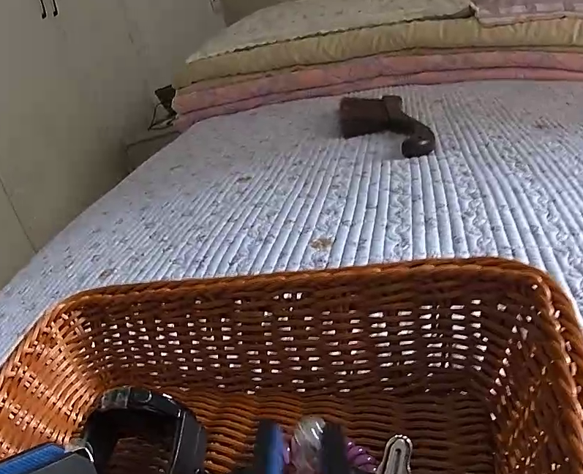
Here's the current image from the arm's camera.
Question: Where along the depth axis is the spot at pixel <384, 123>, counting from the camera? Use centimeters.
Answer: 64.5

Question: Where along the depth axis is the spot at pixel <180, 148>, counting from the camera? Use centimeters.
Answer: 87.0

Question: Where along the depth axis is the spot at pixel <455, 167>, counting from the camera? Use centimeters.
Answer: 46.6

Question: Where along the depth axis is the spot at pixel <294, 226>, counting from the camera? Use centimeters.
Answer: 41.8

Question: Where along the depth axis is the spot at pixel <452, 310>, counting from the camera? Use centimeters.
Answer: 19.1

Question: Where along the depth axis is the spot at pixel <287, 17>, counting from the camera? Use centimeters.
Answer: 106.7

